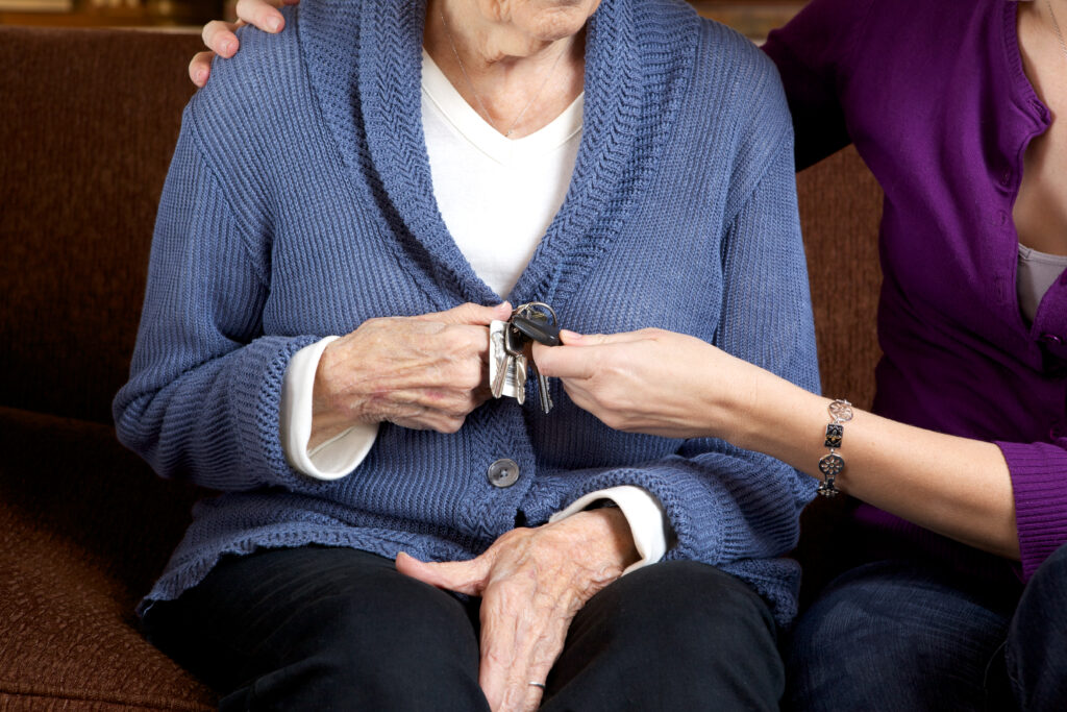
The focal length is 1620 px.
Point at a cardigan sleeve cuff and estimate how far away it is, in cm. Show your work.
Location: (301, 423)
Opposite edges: (293, 354), (338, 479)
Apparent size = √((338 − 293)² + (479 − 354)²) = 133 px
Real size ≈ 9.0 cm
Depth = focal length × real size / apparent size = 1620 × 9.0 / 133 = 109.6 cm
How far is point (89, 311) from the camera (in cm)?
149.6
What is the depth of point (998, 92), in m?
1.168
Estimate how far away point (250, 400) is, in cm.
108.8
